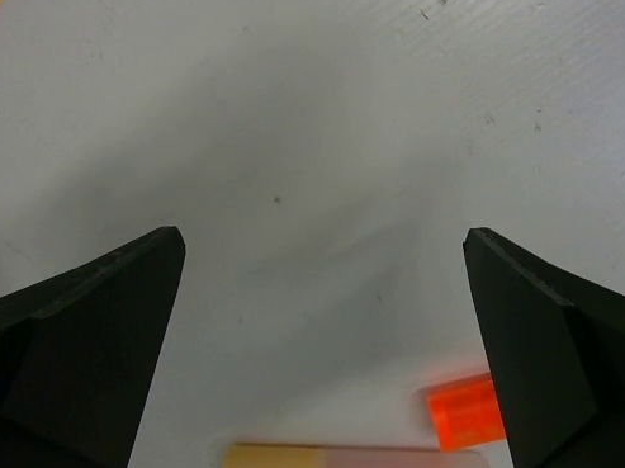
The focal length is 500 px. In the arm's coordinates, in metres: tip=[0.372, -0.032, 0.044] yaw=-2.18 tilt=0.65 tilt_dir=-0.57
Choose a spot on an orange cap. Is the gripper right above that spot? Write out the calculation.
Orange cap: pixel (463, 409)
Going straight down, the gripper lands at: (330, 200)
Error right in the picture ≈ 0.055 m
Error up in the picture ≈ -0.087 m
Picture right, in the arm's axes = (cos(yaw), sin(yaw)) = (cos(-2.18), sin(-2.18)) = (-0.572, -0.820)
Picture up, in the arm's axes = (-sin(yaw), cos(yaw)) = (0.820, -0.572)
Move = error right * picture right + error up * picture up = 0.055 * (-0.572, -0.820) + (-0.087) * (0.820, -0.572) = (-0.103, 0.005) m
Target = tip + move = (0.372, -0.032) + (-0.103, 0.005) = (0.269, -0.027) m
Distance to move = sqrt((-0.103)^2 + 0.005^2) = 0.103 m
Lined up (within 0.02 m)? 0.103 >= 0.02, so no
